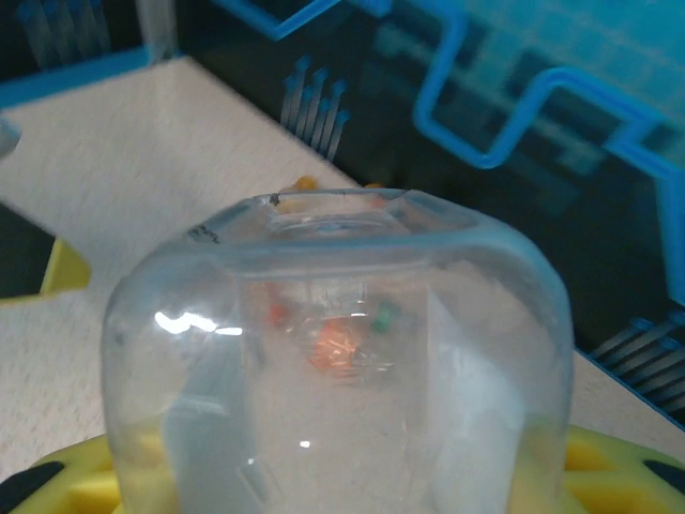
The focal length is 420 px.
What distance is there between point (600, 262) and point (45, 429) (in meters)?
0.631

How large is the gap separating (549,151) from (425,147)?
0.539ft

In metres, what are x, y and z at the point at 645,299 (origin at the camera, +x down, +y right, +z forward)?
(0.046, 0.366, 0.503)

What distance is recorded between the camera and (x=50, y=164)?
57.6 centimetres

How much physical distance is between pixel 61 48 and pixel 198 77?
21.9 centimetres

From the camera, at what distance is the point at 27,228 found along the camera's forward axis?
0.231m

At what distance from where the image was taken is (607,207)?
47.5 cm

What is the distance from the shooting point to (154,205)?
0.574 metres

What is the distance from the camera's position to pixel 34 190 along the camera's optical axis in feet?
1.793

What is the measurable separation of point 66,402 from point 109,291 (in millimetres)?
129

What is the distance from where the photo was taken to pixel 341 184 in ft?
2.233

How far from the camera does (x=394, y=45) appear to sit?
534mm

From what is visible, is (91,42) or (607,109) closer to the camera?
(607,109)

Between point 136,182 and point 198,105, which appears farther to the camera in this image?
point 198,105

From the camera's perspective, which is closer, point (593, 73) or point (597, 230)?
point (593, 73)

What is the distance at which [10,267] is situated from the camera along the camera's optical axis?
224mm

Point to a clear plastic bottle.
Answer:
(332, 365)

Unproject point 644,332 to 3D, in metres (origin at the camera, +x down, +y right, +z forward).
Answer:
(0.090, 0.380, 0.524)
